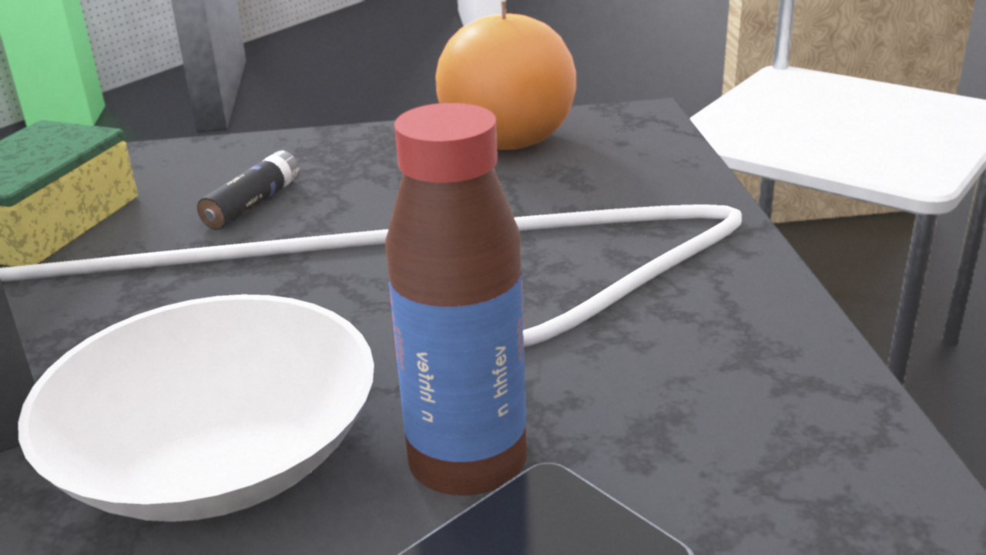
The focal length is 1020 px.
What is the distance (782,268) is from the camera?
0.47 m

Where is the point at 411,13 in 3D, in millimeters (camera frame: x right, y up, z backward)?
(-312, 1012, -3918)

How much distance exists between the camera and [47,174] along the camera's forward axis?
0.50m

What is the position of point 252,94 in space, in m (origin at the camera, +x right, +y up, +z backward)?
(-0.754, 0.573, -3.199)

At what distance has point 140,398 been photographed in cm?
38.8

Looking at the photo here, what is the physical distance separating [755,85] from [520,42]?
4.324 ft

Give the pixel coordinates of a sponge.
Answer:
(58, 186)

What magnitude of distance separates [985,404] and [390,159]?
1.47 meters

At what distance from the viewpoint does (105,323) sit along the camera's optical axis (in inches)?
17.86

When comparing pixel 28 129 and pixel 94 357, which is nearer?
pixel 94 357

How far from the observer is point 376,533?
33.5 cm

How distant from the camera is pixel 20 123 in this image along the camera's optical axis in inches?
120.26

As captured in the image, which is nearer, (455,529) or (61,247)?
(455,529)

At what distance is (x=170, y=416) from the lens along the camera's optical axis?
0.39 meters

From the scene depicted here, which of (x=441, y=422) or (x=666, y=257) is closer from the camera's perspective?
(x=441, y=422)

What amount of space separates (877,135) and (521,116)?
1173 mm

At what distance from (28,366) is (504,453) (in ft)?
0.58

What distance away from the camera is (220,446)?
1.214ft
